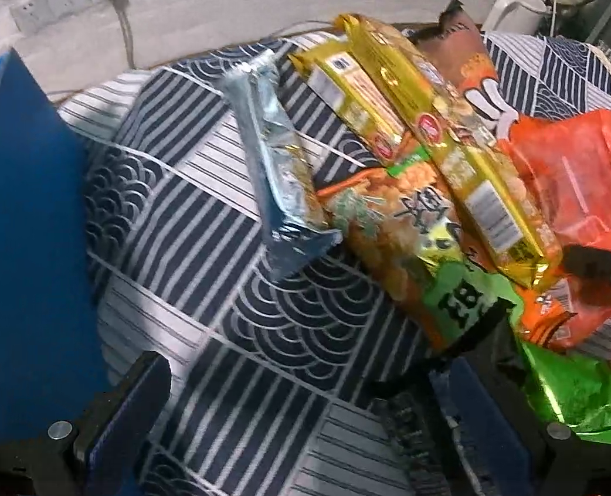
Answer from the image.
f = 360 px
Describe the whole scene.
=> Several packaged snacks in gold, orange, green, black and silver-blue wrappers lie on a dark blue and white patterned cloth. A plain blue surface stands along the left edge, and a pale wall is visible at the back. Two dark gripper fingers reach in from the bottom corners.
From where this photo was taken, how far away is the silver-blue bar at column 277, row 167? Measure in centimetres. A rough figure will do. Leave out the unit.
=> 20
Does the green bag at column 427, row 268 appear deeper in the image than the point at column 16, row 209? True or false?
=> True.
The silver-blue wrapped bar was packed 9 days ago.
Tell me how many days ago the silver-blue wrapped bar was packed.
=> 9 days ago
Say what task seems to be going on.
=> The gripper seems to be picking up or sorting packaged snacks on a cloth.
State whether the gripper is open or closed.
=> It is open.
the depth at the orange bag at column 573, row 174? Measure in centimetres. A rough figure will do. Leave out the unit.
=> 17
